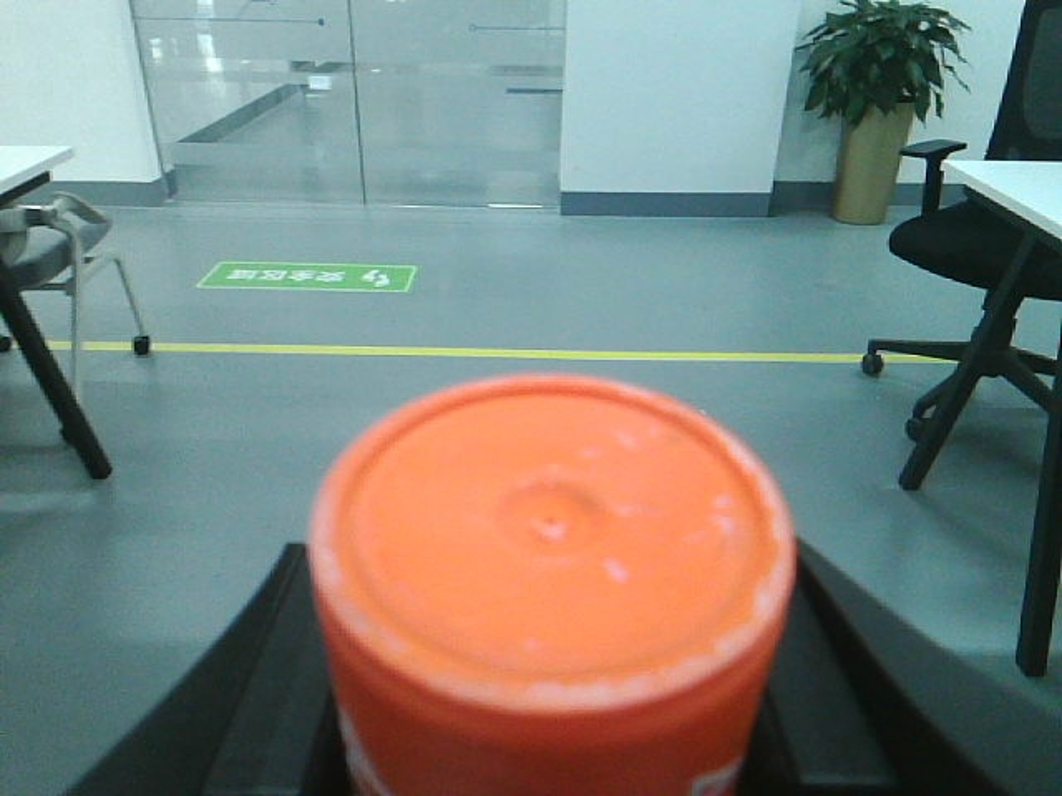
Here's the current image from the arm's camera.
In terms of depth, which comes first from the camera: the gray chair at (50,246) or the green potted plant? gray chair
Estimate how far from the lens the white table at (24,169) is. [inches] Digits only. 58.0
